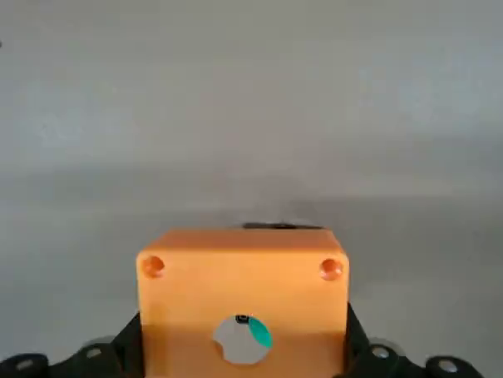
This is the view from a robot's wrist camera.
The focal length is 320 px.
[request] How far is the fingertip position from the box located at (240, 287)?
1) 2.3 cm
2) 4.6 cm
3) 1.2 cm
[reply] 2
